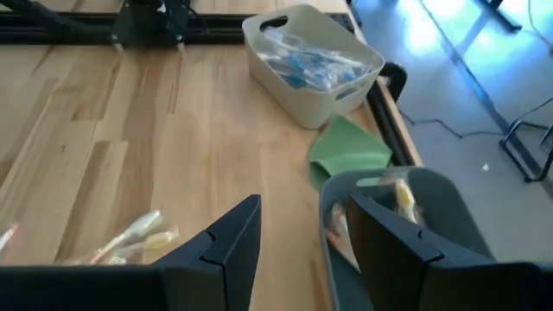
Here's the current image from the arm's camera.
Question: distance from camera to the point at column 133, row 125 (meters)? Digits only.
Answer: 0.395

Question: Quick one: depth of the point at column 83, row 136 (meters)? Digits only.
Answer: 0.377

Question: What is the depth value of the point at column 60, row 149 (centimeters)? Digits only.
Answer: 36.3

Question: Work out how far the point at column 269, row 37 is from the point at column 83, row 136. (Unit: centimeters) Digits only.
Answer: 31.0

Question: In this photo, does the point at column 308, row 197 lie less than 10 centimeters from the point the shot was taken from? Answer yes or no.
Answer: No.

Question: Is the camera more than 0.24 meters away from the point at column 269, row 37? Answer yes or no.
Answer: Yes.

